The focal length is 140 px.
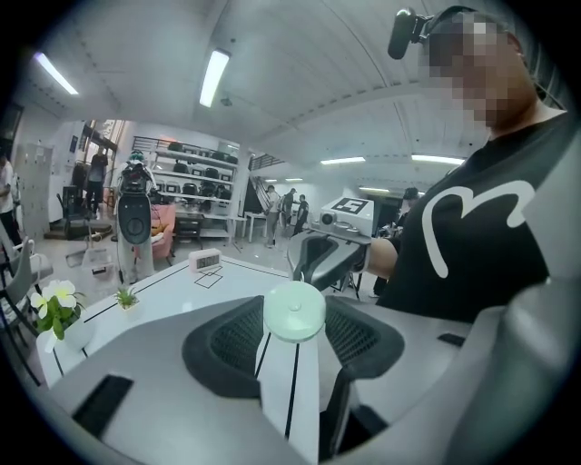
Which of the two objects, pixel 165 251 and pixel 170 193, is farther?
pixel 170 193

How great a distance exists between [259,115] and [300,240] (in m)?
3.284

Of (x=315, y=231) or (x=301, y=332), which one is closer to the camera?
(x=301, y=332)

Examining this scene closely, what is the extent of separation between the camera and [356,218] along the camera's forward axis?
0.200 metres

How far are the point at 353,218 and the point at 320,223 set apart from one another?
53 mm

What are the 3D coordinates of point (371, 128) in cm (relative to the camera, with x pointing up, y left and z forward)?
(193.9, -146.7, 201.1)

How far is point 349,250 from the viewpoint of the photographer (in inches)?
6.69

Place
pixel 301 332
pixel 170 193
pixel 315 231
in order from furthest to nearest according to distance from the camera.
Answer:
pixel 170 193, pixel 315 231, pixel 301 332

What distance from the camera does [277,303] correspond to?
0.364ft

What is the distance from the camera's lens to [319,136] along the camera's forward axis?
276.4cm

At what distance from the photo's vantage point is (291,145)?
3443 millimetres

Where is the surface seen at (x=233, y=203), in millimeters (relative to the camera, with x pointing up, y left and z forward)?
(709, 1511, 3292)

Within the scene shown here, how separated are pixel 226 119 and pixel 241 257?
308.1 cm

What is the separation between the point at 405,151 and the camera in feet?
7.496

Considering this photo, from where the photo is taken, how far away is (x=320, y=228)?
0.729 feet

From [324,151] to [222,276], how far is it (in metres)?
3.967

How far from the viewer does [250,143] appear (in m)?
3.415

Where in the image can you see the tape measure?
(295,311)
